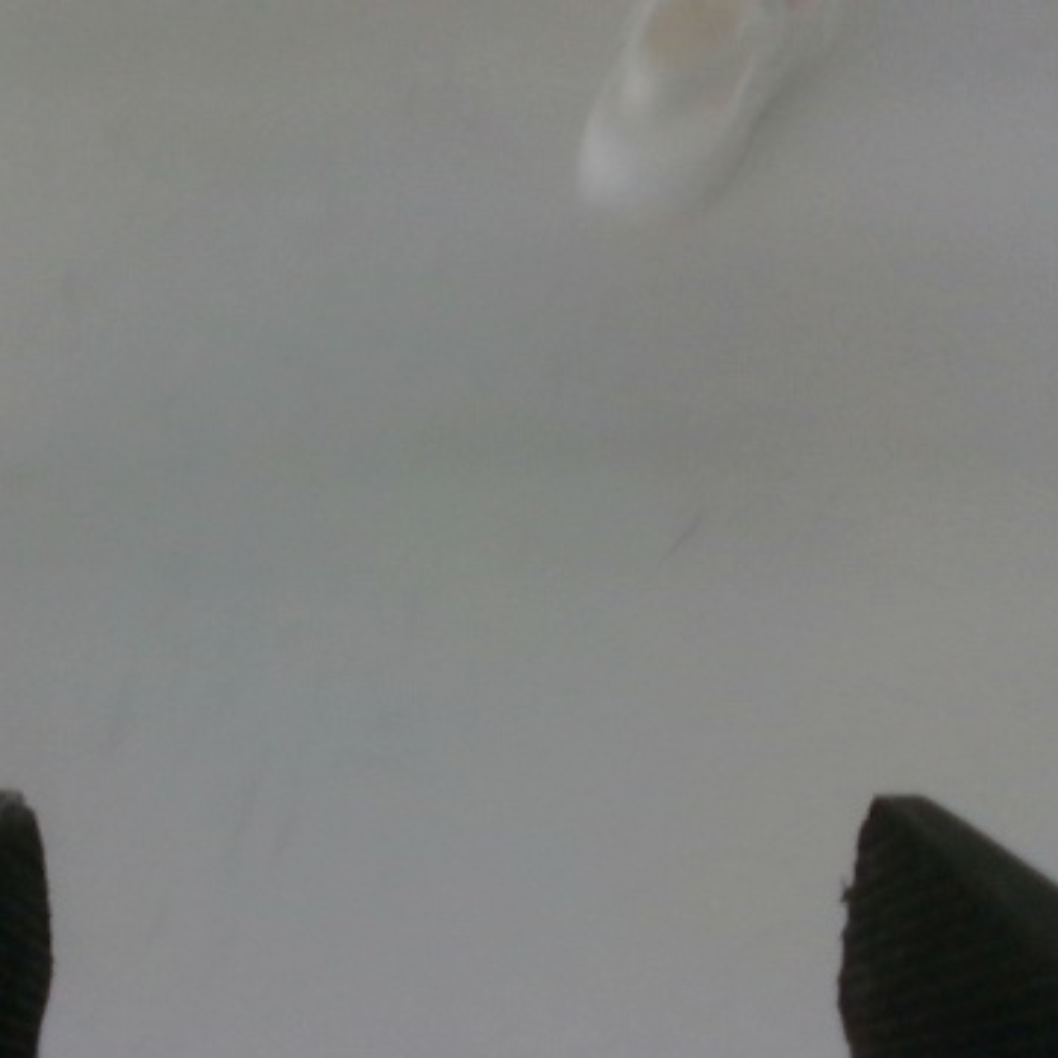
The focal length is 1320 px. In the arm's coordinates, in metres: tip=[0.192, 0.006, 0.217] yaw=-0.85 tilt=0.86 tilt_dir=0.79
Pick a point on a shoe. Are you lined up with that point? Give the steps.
Shoe: pixel (697, 92)
Going straight down, the gripper lands: below the image
Offset right in the image ≈ 0.081 m
Offset up in the image ≈ 0.301 m
Image right, in the arm's axes = (cos(yaw), sin(yaw)) = (cos(-0.85), sin(-0.85)) = (0.660, -0.751)
Image up, in the arm's axes = (-sin(yaw), cos(yaw)) = (0.751, 0.660)
Move = offset right * image right + offset up * image up = 0.081 * (0.660, -0.751) + 0.301 * (0.751, 0.660) = (0.280, 0.138) m
Target = tip + move = (0.192, 0.006) + (0.280, 0.138) = (0.472, 0.144) m
Distance to move = sqrt(0.280^2 + 0.138^2) = 0.312 m
Lined up (within 0.02 m)? 0.312 >= 0.02, so no
